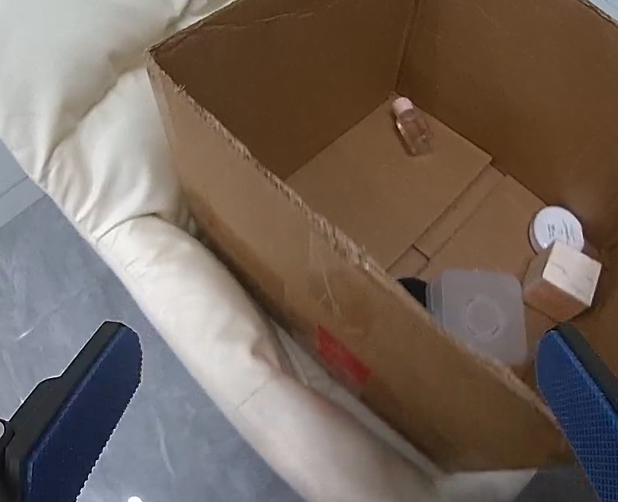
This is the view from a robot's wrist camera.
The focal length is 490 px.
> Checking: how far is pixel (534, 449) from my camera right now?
Close to 19.7cm.
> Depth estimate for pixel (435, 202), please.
I'd estimate 45.5cm.
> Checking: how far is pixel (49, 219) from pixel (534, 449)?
Somewhere around 101.6cm.
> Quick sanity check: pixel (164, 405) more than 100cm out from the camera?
No.
